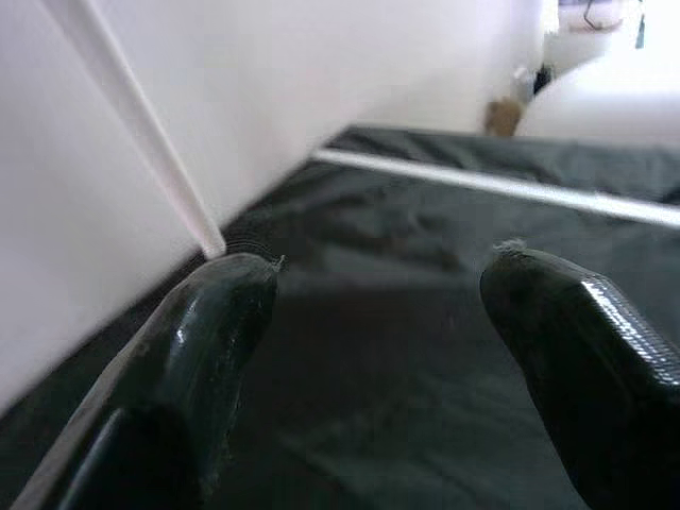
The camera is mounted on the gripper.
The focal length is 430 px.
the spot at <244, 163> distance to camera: 23.2 in
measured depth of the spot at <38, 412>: 15.4 in
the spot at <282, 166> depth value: 25.2 in
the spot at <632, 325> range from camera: 2.5 in
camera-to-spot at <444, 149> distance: 22.6 in
